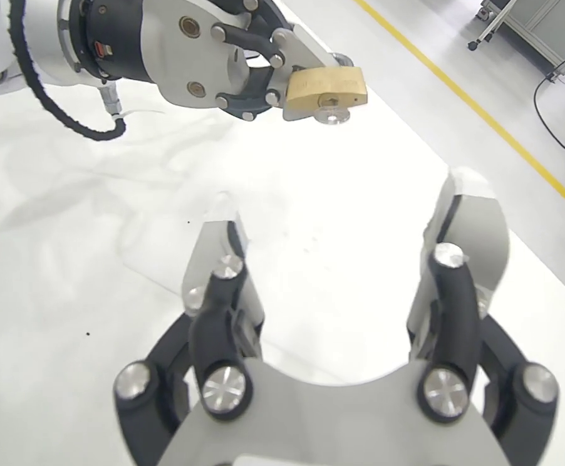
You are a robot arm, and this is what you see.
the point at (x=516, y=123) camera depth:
1.73 meters
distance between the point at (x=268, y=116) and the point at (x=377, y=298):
0.28 meters
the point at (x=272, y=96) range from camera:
0.19 meters
